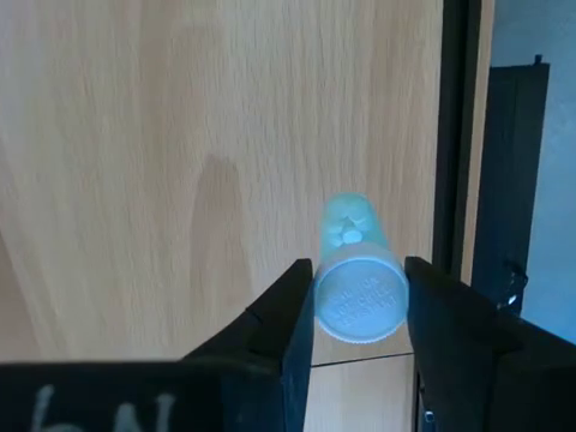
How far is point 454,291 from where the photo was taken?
7.9 centimetres

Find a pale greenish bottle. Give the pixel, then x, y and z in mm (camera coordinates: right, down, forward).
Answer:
[354, 286], at (17, 17, 95)

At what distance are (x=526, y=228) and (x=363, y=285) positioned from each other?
22.70 inches

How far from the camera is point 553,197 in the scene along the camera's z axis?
44.63 inches

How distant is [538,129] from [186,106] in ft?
1.741

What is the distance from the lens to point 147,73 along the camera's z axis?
0.157 m

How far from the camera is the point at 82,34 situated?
0.152 meters

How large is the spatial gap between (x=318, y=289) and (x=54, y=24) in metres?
0.143

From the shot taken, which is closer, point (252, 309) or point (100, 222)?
point (252, 309)

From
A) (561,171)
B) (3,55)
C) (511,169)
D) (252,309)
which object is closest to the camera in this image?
(252,309)

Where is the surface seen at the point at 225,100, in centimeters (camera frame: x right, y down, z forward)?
(-2.6, -4.8, 16.1)

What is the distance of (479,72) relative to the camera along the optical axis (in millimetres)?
183

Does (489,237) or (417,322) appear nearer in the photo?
(417,322)

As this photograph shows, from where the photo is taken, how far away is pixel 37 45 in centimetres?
15.3

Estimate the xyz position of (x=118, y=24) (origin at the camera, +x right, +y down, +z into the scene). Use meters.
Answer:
(-0.065, -0.073, 0.151)

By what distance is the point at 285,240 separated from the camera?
18.2 centimetres

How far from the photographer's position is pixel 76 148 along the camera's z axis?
0.166 m

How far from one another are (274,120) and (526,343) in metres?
0.130
